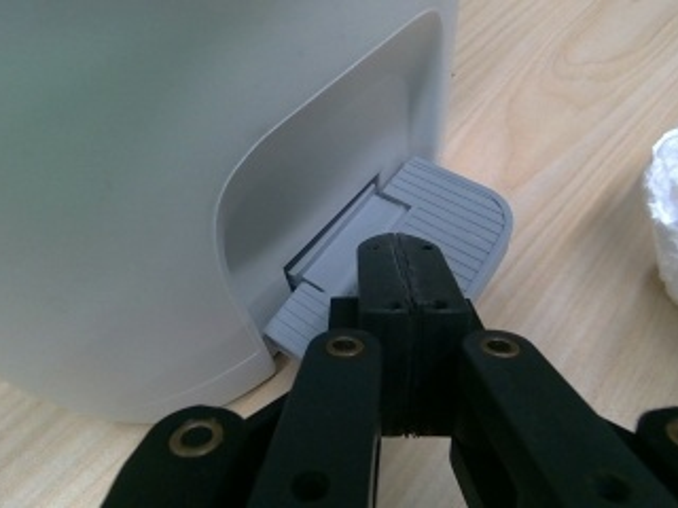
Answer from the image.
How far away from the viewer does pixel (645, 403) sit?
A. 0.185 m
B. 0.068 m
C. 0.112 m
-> C. 0.112 m
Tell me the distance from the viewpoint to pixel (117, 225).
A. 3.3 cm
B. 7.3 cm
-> B. 7.3 cm
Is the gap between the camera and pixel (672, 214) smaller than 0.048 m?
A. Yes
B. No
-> B. No
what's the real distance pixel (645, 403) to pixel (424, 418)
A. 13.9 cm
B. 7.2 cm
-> B. 7.2 cm
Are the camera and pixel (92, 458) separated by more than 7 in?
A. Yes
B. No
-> B. No
